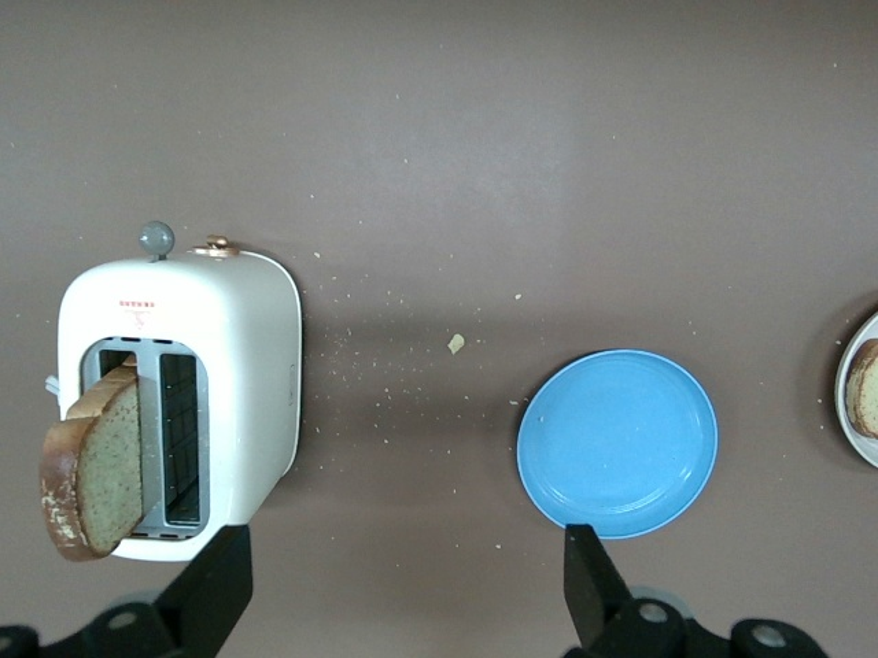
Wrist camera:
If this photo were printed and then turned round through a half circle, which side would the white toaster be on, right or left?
Right.
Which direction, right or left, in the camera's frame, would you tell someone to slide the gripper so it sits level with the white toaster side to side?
Left.
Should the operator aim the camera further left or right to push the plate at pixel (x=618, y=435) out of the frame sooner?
Left.
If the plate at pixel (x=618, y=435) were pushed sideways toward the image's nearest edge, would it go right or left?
Right.
